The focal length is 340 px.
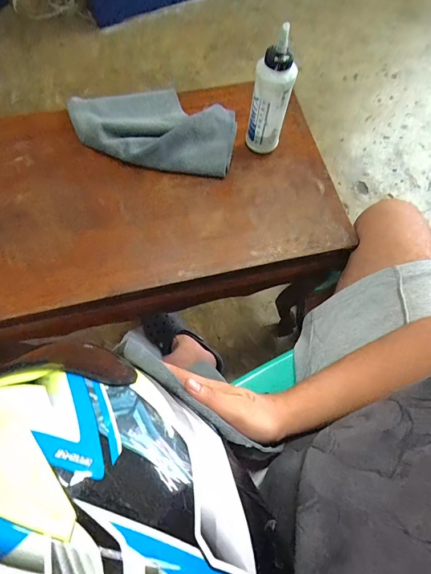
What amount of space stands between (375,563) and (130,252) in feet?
1.551

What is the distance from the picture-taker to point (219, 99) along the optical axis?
2.163 feet

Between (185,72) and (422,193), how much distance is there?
102.2 cm

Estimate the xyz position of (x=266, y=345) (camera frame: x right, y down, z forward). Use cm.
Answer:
(15.3, 17.6, 101.7)

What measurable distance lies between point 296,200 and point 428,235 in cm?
20.8

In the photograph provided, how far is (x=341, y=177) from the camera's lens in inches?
49.29

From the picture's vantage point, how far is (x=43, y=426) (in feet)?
0.759

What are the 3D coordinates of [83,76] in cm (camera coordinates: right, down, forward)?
(-55.5, -88.5, 142.2)

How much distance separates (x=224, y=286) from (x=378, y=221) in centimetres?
27.3

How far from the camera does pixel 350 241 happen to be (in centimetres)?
56.3

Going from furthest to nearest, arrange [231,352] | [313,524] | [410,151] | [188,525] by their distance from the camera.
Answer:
[410,151], [231,352], [313,524], [188,525]

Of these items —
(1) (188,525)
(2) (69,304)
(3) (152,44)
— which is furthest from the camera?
(3) (152,44)

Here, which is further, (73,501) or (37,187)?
(37,187)

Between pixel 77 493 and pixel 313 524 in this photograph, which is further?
pixel 313 524

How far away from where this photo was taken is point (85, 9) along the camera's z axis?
143.1cm

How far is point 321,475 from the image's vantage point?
29.7cm

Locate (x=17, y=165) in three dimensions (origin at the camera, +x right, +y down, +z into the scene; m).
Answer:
(-0.350, -0.216, 0.600)

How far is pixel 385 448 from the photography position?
0.281 metres

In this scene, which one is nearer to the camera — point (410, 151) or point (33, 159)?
point (33, 159)

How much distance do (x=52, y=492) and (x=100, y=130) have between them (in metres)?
0.563

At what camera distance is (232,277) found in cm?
55.4

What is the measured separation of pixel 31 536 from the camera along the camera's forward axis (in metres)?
0.192

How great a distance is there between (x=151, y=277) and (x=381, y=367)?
34.1 centimetres
